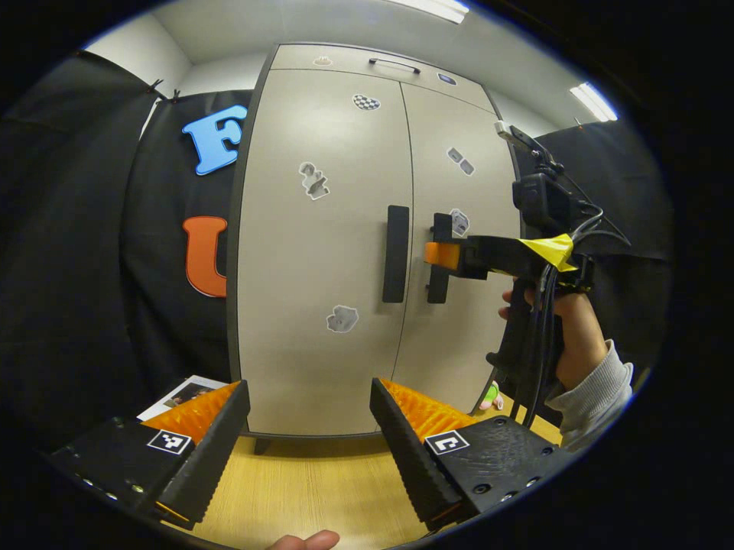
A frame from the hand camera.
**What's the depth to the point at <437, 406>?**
10.9 centimetres

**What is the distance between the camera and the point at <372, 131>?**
29.7 centimetres

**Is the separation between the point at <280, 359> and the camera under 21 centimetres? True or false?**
false

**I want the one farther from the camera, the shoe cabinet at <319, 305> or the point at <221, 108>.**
the point at <221, 108>

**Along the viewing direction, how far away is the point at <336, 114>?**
28.0 centimetres

